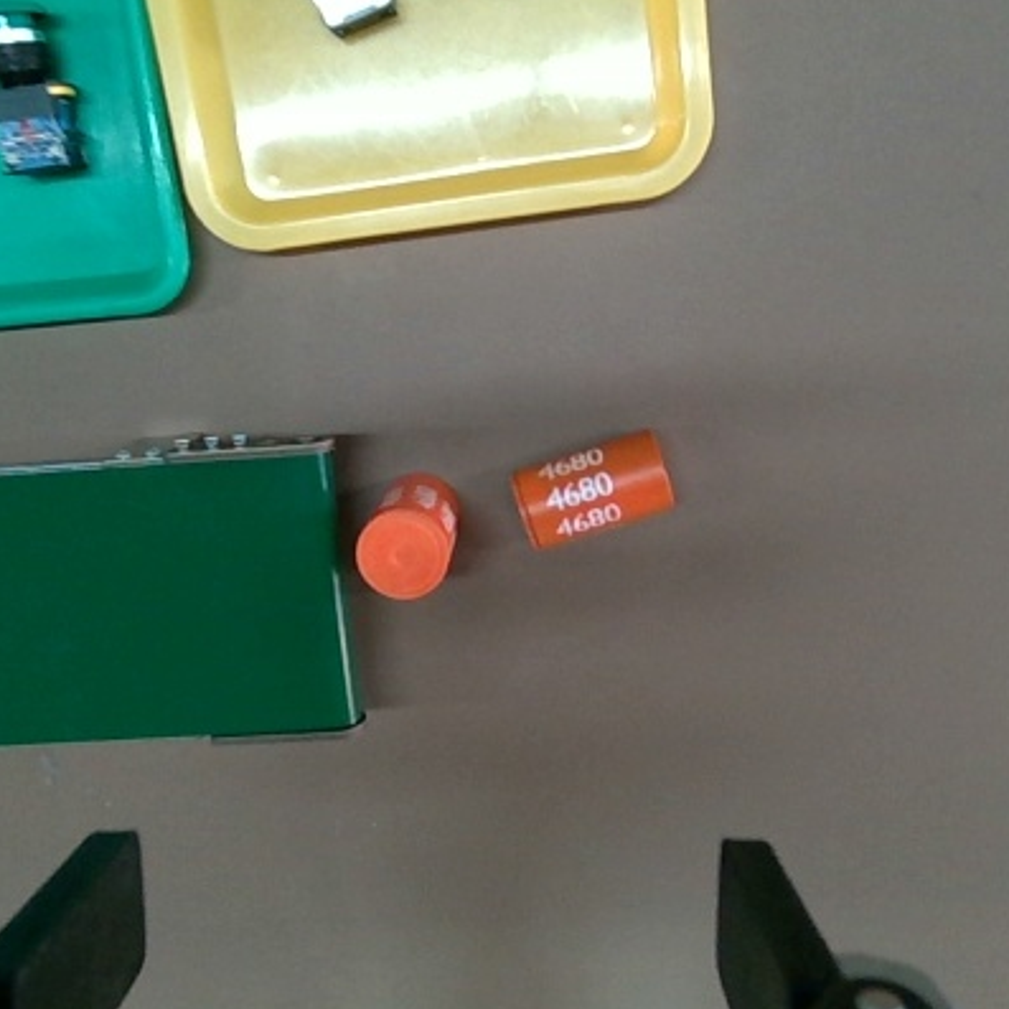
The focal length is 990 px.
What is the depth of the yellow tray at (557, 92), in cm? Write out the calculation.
Real size ≈ 26.6 cm
Edges: (163, 71), (707, 71)
Size in pixels = 707 − 163 = 544 px
Depth = focal length × real size ÷ size in pixels = 990 × 26.6 ÷ 544 = 48.4 cm
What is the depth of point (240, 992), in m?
0.658
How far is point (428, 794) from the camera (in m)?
0.613
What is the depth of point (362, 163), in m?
0.514
